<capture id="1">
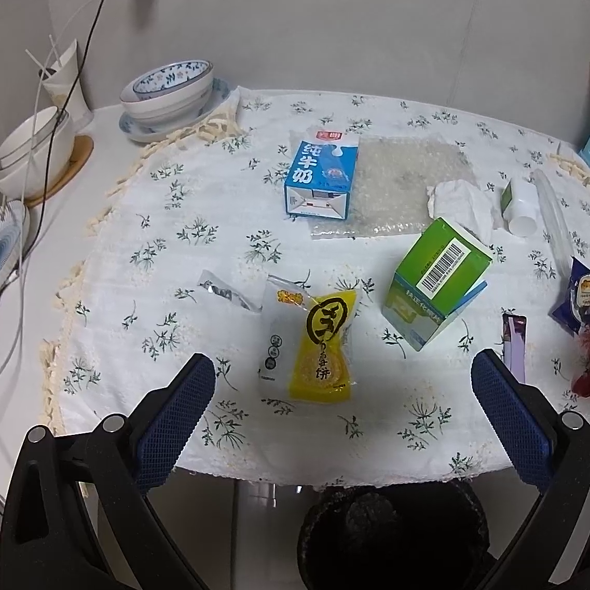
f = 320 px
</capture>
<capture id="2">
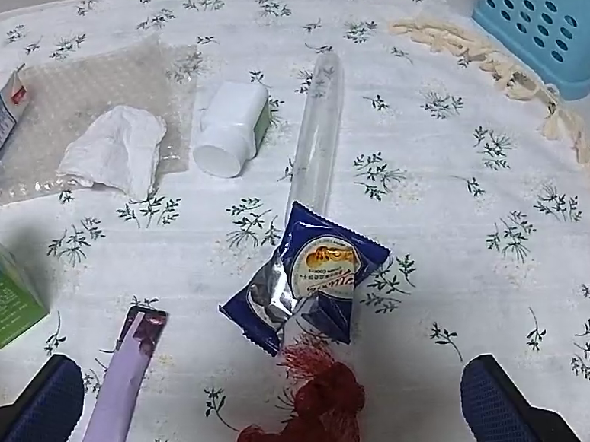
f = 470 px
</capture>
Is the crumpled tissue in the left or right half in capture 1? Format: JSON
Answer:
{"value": "right"}
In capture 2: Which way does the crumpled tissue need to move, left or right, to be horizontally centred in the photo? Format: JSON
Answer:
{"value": "right"}
